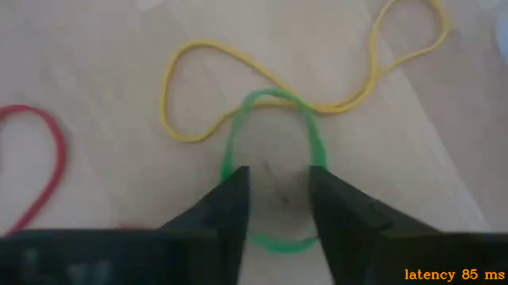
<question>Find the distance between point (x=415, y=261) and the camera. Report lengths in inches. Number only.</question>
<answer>1.8</answer>
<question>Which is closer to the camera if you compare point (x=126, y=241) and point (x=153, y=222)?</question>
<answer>point (x=126, y=241)</answer>
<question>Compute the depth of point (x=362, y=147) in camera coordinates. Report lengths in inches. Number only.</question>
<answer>3.9</answer>
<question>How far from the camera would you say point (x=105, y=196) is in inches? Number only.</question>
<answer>3.6</answer>
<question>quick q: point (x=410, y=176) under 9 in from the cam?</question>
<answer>yep</answer>
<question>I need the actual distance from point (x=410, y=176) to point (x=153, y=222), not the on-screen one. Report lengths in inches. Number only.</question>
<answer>3.9</answer>
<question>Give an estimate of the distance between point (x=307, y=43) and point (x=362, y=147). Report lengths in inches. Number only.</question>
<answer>1.8</answer>
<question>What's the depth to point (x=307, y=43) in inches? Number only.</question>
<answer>4.0</answer>
